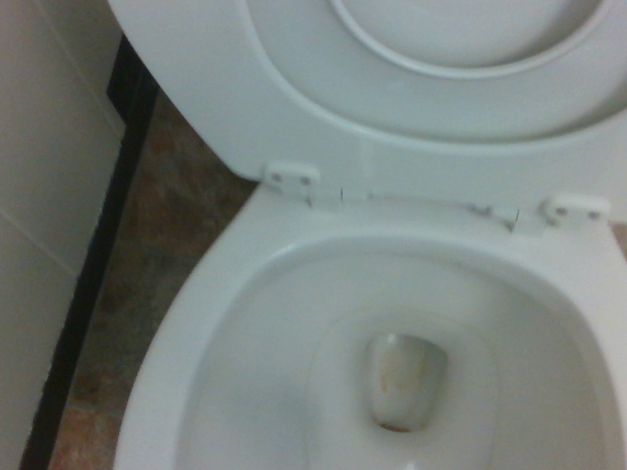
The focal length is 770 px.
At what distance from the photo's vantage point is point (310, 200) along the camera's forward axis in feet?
1.678

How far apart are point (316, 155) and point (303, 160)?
10 mm

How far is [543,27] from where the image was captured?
0.385 metres

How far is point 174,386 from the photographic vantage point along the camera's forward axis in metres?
0.491

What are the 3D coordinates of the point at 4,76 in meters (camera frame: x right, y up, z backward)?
(-0.242, 0.124, -0.604)

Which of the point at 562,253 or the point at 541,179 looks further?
the point at 562,253

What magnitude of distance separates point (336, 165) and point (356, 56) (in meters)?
0.085

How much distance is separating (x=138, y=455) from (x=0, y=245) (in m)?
0.249

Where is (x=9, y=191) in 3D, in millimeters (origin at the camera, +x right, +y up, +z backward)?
(-250, 36, -637)

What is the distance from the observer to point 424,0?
1.258 feet

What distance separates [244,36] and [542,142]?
0.572 feet

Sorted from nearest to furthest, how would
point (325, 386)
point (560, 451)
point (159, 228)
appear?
1. point (560, 451)
2. point (325, 386)
3. point (159, 228)

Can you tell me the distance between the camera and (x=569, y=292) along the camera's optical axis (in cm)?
50.6

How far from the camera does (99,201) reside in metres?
0.802

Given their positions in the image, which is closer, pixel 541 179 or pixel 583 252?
pixel 541 179

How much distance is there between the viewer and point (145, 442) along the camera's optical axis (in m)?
0.482

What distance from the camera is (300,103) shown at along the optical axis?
427 millimetres

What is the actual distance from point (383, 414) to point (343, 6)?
0.440m

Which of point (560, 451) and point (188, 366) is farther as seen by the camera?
point (560, 451)

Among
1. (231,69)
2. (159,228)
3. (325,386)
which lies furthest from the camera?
(159,228)

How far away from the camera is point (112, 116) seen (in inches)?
31.52

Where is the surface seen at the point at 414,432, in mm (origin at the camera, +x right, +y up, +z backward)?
(90, -177, -699)
